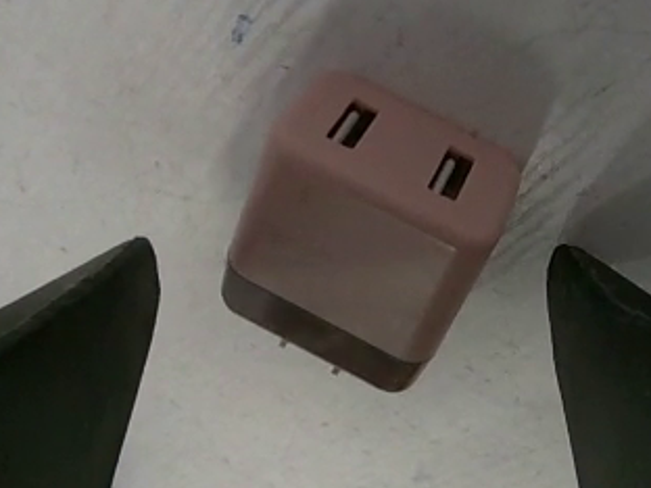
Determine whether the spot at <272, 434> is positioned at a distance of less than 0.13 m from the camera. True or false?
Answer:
False.
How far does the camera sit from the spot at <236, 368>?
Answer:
Approximately 0.221 m.
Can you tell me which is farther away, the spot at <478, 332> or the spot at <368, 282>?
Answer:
The spot at <478, 332>.
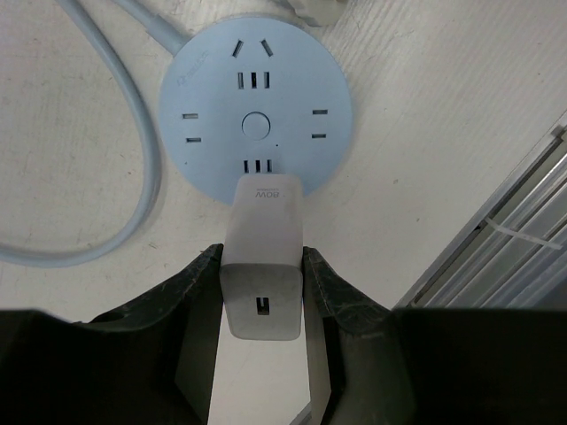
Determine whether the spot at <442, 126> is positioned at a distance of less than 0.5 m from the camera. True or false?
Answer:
True.
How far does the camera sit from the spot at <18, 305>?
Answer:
Approximately 0.278 m.
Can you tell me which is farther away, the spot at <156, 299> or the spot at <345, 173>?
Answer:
The spot at <345, 173>.
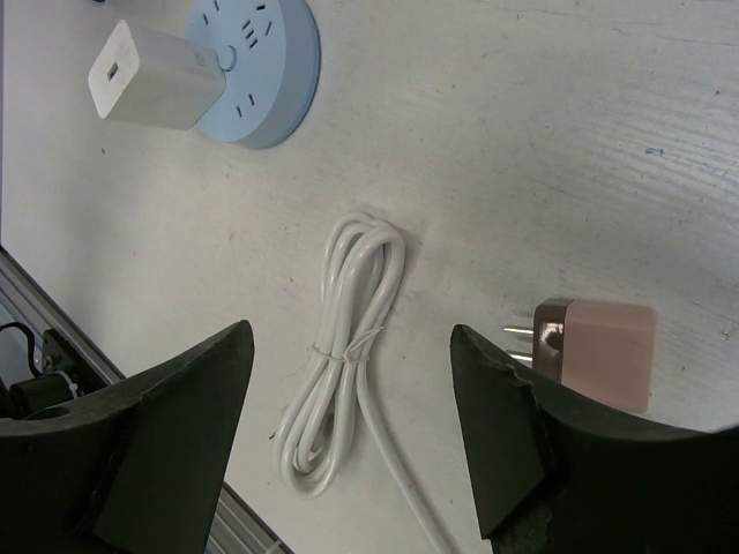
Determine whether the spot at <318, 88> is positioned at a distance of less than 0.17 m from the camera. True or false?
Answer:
False.
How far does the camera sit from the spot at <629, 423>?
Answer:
Approximately 0.072 m.
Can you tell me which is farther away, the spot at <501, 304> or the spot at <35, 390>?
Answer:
The spot at <35, 390>.
